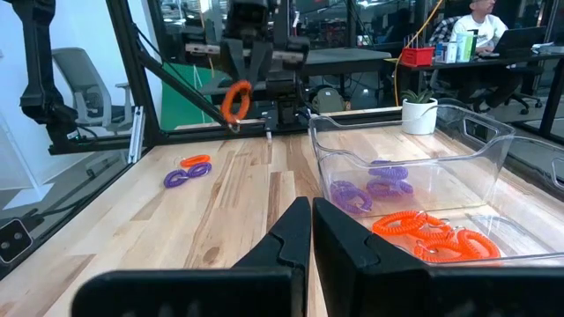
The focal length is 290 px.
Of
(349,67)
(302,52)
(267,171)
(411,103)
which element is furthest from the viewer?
(349,67)

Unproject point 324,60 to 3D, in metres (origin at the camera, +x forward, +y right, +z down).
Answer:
(1.200, 0.165, -0.418)

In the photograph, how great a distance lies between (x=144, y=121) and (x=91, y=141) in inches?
7.41

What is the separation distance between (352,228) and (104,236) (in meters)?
0.43

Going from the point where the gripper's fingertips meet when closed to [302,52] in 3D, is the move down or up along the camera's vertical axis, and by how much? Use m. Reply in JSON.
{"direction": "up", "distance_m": 0.182}

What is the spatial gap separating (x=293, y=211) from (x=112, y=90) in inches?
131.37

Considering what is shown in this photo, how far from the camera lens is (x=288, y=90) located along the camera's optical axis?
70.6cm

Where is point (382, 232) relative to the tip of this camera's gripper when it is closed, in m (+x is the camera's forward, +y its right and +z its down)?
(0.245, 0.109, 0.071)

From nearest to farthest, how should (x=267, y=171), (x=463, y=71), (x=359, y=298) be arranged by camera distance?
(x=359, y=298) → (x=267, y=171) → (x=463, y=71)

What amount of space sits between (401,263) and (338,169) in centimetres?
30.4

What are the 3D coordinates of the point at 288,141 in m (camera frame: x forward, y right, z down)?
(0.703, 0.008, -0.046)

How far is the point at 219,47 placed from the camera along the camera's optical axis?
40.4cm

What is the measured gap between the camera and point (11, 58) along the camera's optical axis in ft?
7.27

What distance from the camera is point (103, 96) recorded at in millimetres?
2504

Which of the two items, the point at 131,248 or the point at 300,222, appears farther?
the point at 131,248

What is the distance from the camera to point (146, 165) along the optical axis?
0.63 metres

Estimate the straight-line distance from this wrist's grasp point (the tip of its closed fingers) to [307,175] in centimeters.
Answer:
41.9

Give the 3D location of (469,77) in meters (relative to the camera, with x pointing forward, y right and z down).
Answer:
(2.666, 1.724, -0.771)

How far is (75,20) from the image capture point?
275.5 centimetres

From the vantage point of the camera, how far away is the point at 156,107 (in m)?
0.75

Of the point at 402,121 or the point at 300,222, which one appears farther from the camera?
the point at 402,121

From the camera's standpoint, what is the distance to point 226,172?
1.871 ft

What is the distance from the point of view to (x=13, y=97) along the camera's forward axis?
2203 millimetres

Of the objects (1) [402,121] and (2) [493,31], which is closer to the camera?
(1) [402,121]

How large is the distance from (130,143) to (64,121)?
0.737ft

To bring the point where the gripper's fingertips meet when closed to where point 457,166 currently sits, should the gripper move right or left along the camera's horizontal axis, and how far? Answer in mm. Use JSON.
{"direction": "right", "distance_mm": 207}

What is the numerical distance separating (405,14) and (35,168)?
377.7cm
